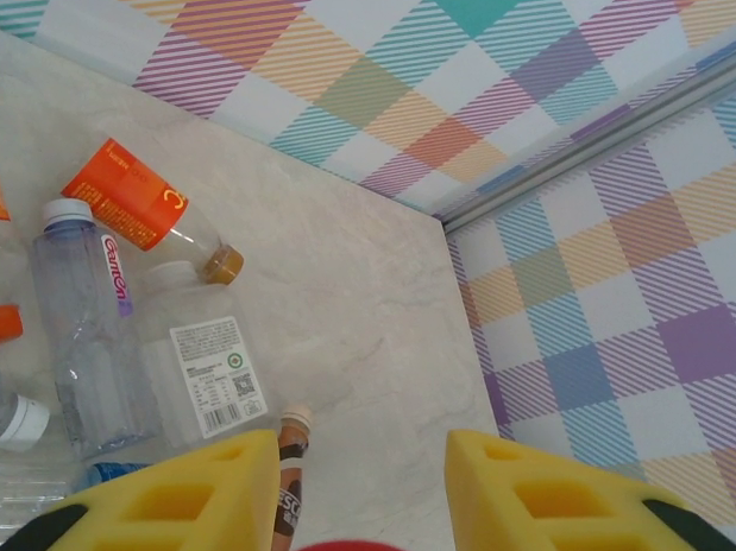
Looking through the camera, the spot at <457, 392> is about 0.687 m away.
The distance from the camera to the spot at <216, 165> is 0.509 m.
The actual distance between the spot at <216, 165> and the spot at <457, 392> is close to 0.453 m.
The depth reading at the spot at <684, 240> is 0.672 m.
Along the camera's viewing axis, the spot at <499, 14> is 0.496 m out.
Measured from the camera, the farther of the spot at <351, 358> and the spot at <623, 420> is the spot at <623, 420>.
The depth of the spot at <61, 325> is 0.302 m.
